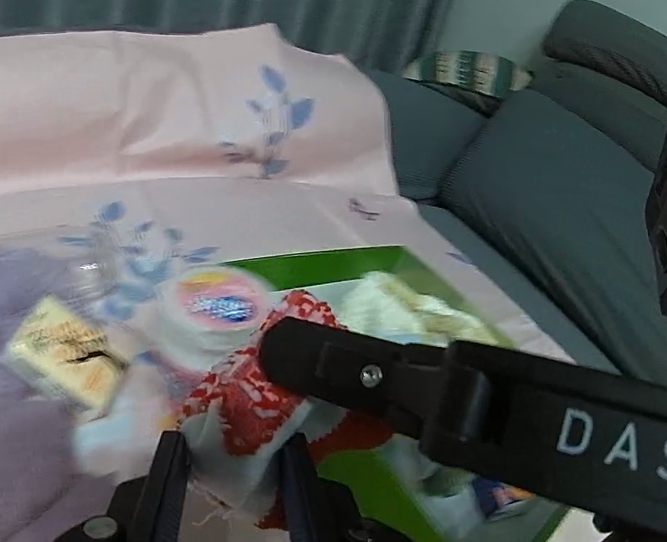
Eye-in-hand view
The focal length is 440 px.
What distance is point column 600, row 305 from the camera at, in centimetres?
64.9 cm

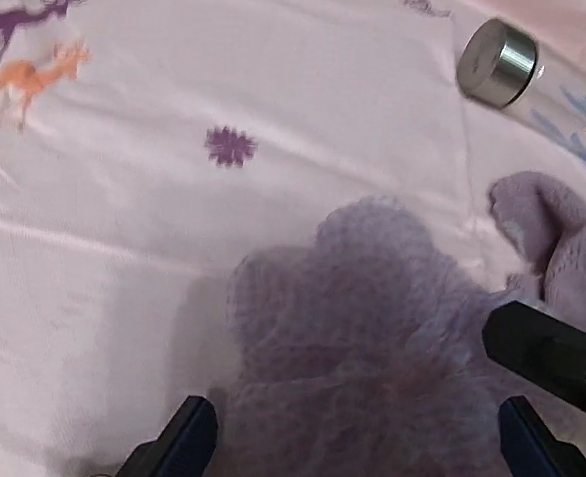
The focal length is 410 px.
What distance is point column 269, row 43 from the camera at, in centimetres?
23.3 cm

